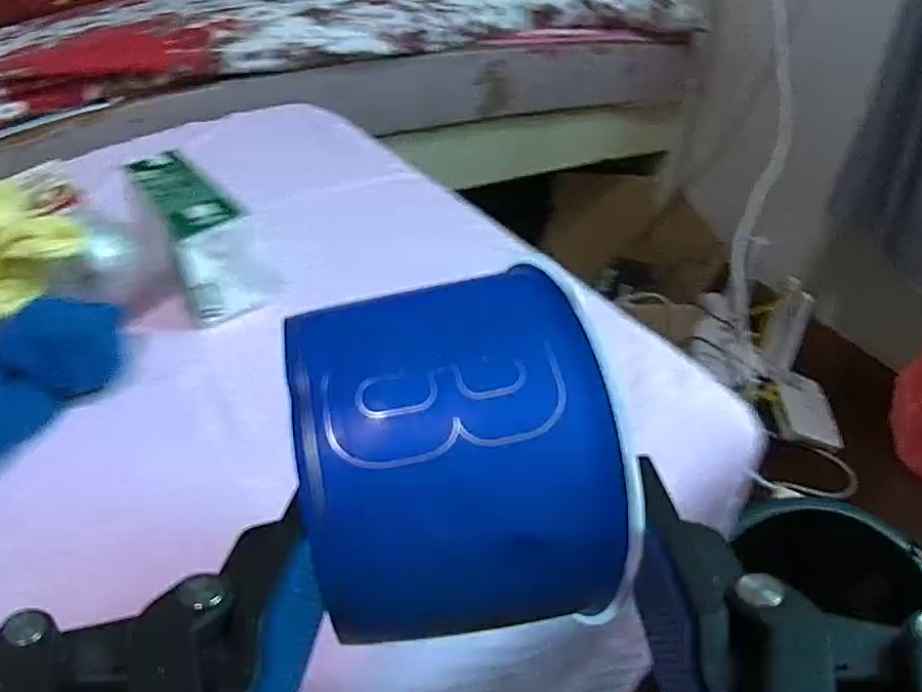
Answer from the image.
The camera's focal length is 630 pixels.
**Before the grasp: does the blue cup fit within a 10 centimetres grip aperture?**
Yes.

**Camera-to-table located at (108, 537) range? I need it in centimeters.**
19.3 centimetres.

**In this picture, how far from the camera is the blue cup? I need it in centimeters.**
9.4 centimetres.

